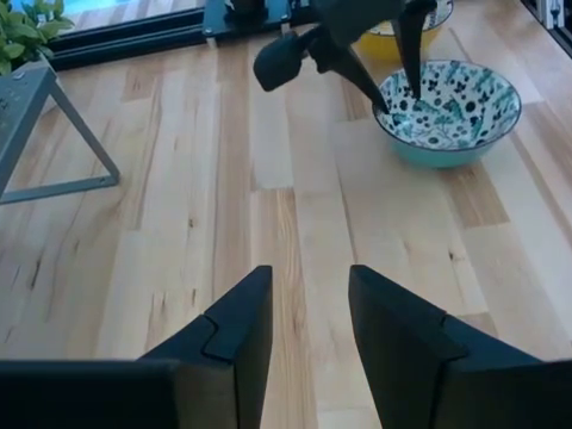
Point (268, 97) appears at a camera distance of 465 mm.
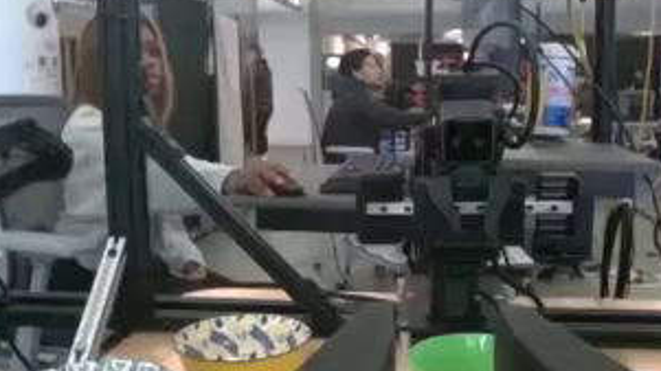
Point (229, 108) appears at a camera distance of 3990 mm.
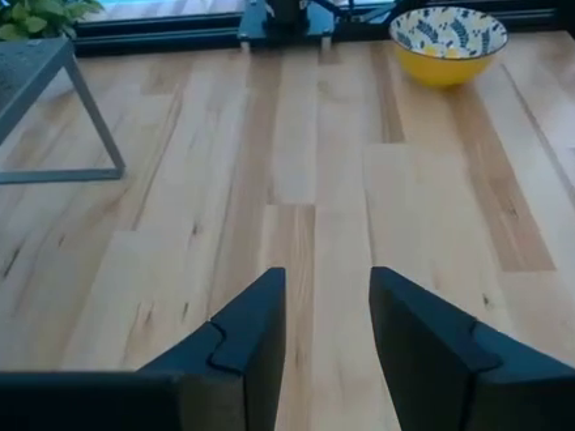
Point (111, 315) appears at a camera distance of 313 mm.
